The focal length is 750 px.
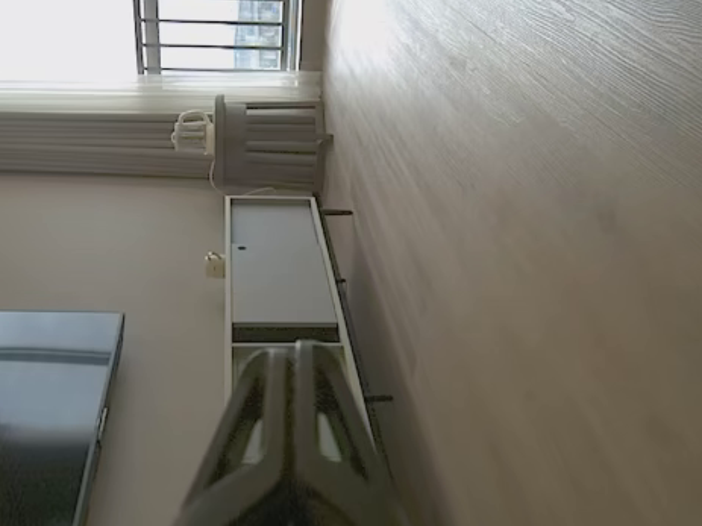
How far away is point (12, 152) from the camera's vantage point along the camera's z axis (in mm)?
3573

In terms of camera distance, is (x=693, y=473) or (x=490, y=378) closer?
(x=693, y=473)

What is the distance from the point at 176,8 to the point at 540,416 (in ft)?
10.024

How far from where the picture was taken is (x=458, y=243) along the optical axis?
1.634m

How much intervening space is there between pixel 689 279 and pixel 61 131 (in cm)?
327.7

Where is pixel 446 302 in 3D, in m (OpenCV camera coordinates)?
(0.215, 0.090, 1.738)

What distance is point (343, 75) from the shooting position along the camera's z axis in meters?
3.059

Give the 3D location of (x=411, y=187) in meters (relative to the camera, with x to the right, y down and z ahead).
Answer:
(0.159, -0.203, 2.019)

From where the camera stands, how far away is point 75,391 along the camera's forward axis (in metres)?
2.153

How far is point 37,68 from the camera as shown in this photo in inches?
147.06

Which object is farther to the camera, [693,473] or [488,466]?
[488,466]

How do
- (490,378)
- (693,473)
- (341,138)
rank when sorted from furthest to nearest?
(341,138) → (490,378) → (693,473)

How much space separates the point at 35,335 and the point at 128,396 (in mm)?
414

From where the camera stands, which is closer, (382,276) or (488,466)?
(488,466)

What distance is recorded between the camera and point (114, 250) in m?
2.938

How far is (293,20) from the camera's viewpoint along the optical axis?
3.525 meters

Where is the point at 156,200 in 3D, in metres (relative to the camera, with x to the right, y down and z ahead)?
(-0.868, -0.277, 3.276)

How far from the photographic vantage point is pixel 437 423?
184.2cm

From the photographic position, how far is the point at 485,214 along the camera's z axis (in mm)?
1472

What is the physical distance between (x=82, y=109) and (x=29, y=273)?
1.008 meters

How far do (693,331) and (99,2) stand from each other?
3524mm

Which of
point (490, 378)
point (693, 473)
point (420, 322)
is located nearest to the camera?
point (693, 473)

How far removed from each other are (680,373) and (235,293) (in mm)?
1472
